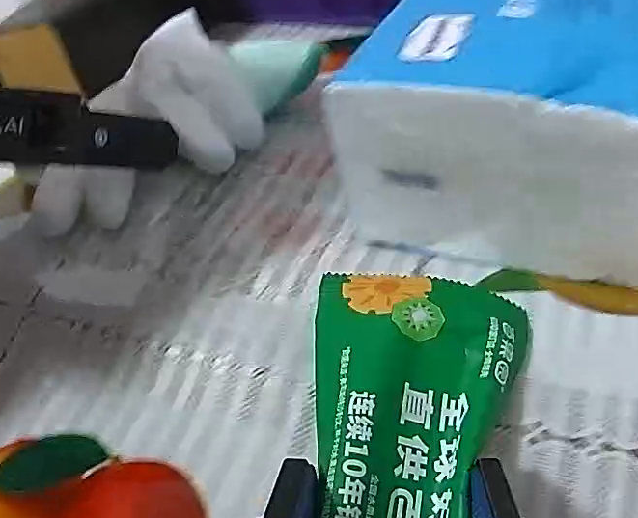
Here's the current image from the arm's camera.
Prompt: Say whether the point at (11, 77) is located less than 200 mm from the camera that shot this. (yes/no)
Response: no

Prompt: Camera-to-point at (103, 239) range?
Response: ~210 mm

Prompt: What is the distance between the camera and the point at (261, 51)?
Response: ~249 mm

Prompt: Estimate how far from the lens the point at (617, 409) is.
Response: ~123 mm

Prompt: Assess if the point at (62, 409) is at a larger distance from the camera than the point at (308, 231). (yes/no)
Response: no

